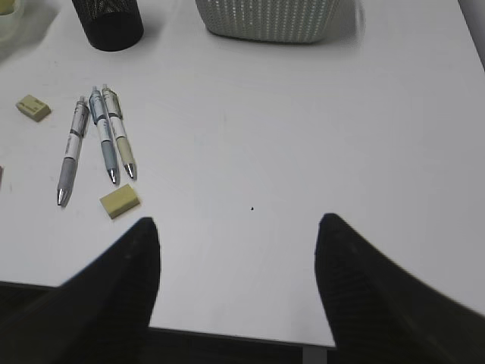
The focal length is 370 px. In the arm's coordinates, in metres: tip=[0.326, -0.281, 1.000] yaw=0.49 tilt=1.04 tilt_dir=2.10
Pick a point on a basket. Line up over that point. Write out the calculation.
Basket: at (265, 18)
Going straight down, the gripper lands at: (254, 354)
Offset right in the image: about 0.030 m
Offset up in the image: about 0.356 m
Image right, in the arm's axes = (cos(yaw), sin(yaw)) = (cos(0.49), sin(0.49)) = (0.882, 0.471)
Image up, in the arm's axes = (-sin(yaw), cos(yaw)) = (-0.471, 0.882)
Move = offset right * image right + offset up * image up = 0.030 * (0.882, 0.471) + 0.356 * (-0.471, 0.882) = (-0.141, 0.328) m
New position = tip + move = (0.326, -0.281) + (-0.141, 0.328) = (0.185, 0.047) m
Length of the move = sqrt((-0.141)^2 + 0.328^2) = 0.357 m
Already lined up (within 0.02 m)? 0.357 >= 0.02, so no
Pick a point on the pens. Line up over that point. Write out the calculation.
Pens: at (104, 138)
Going straight down, the gripper lands at: (254, 354)
Offset right in the image: about -0.147 m
Offset up in the image: about 0.204 m
Image right, in the arm's axes = (cos(yaw), sin(yaw)) = (cos(0.49), sin(0.49)) = (0.882, 0.471)
Image up, in the arm's axes = (-sin(yaw), cos(yaw)) = (-0.471, 0.882)
Move = offset right * image right + offset up * image up = -0.147 * (0.882, 0.471) + 0.204 * (-0.471, 0.882) = (-0.226, 0.111) m
New position = tip + move = (0.326, -0.281) + (-0.226, 0.111) = (0.100, -0.170) m
Length of the move = sqrt((-0.226)^2 + 0.111^2) = 0.252 m
Already lined up (within 0.02 m)? 0.252 >= 0.02, so no
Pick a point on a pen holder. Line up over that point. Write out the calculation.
Pen holder: at (110, 23)
Going straight down, the gripper lands at: (254, 354)
Offset right in the image: about -0.157 m
Offset up in the image: about 0.354 m
Image right, in the arm's axes = (cos(yaw), sin(yaw)) = (cos(0.49), sin(0.49)) = (0.882, 0.471)
Image up, in the arm's axes = (-sin(yaw), cos(yaw)) = (-0.471, 0.882)
Move = offset right * image right + offset up * image up = -0.157 * (0.882, 0.471) + 0.354 * (-0.471, 0.882) = (-0.305, 0.238) m
New position = tip + move = (0.326, -0.281) + (-0.305, 0.238) = (0.021, -0.043) m
Length of the move = sqrt((-0.305)^2 + 0.238^2) = 0.387 m
Already lined up (within 0.02 m)? 0.387 >= 0.02, so no
